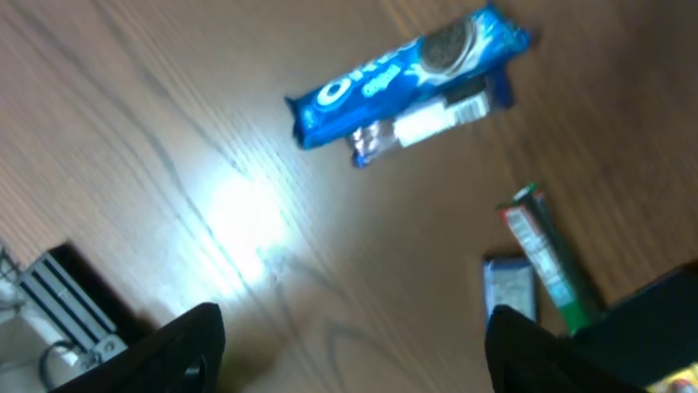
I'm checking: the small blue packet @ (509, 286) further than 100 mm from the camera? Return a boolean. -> true
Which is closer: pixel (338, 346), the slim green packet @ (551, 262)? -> slim green packet @ (551, 262)
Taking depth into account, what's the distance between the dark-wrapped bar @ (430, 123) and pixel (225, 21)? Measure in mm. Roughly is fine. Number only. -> 199
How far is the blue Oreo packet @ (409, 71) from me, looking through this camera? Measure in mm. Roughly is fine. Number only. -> 260
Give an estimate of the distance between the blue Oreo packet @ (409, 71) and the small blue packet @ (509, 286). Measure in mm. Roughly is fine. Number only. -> 196
